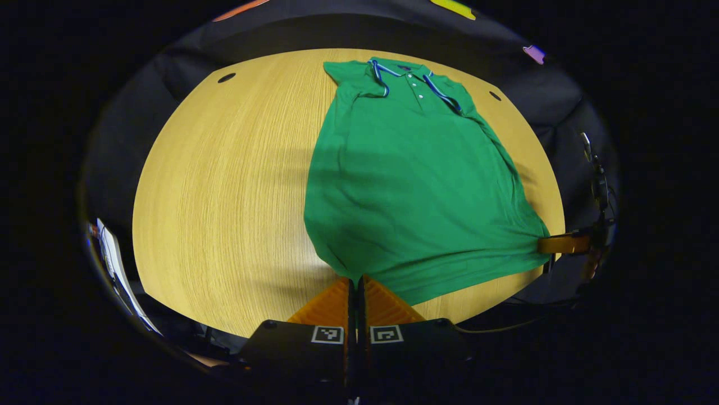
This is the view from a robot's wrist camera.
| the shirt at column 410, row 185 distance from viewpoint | 0.20 m |
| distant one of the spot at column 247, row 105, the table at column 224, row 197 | the spot at column 247, row 105 |
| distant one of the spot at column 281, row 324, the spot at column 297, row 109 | the spot at column 297, row 109 |
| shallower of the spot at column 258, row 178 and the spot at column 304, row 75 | the spot at column 258, row 178 |
